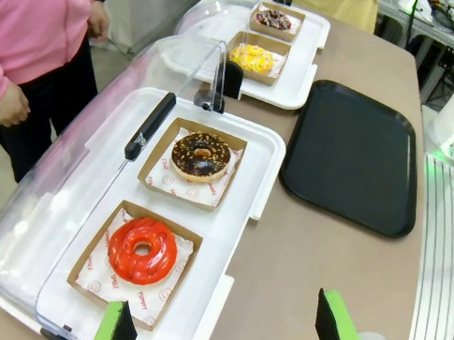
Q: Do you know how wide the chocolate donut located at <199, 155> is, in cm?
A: 9.2 centimetres
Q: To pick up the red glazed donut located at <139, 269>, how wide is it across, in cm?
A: 8.8 centimetres
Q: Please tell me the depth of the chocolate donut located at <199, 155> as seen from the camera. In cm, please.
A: 53.2 centimetres
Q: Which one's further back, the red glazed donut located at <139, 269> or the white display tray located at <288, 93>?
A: the white display tray
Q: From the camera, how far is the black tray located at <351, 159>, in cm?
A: 59.3 centimetres
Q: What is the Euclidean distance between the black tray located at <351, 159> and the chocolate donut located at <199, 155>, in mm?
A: 293 millimetres
